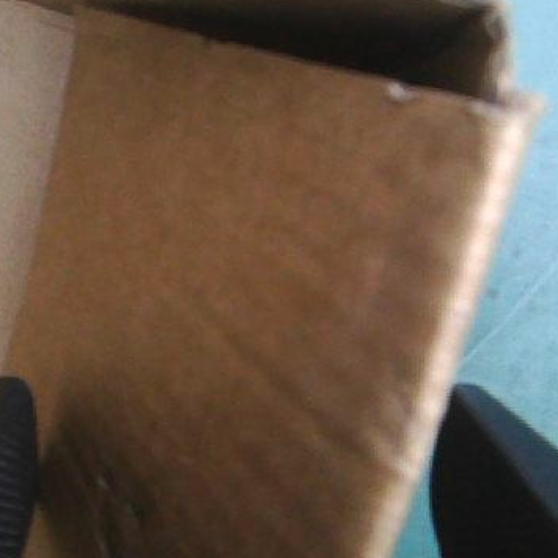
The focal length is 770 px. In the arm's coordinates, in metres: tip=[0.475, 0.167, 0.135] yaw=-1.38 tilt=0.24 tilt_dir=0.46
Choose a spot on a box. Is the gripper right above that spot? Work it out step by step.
Box: pixel (255, 228)
Going straight down, the gripper lands at: (235, 436)
Gap right in the picture ≈ 0.003 m
Gap up in the picture ≈ 0.037 m
Picture right, in the arm's axes = (cos(yaw), sin(yaw)) = (cos(-1.38), sin(-1.38)) = (0.190, -0.982)
Picture up, in the arm's axes = (-sin(yaw), cos(yaw)) = (0.982, 0.190)
Move = gap right × picture right + gap up × picture up = 0.003 × (0.190, -0.982) + 0.037 × (0.982, 0.190) = (0.037, 0.004) m
Goal = tip + move = (0.475, 0.167) + (0.037, 0.004) = (0.512, 0.171) m
Distance to move = √(0.037² + 0.004²) = 0.037 m
Lined up (within 0.02 m)? 0.037 ≥ 0.02, so no
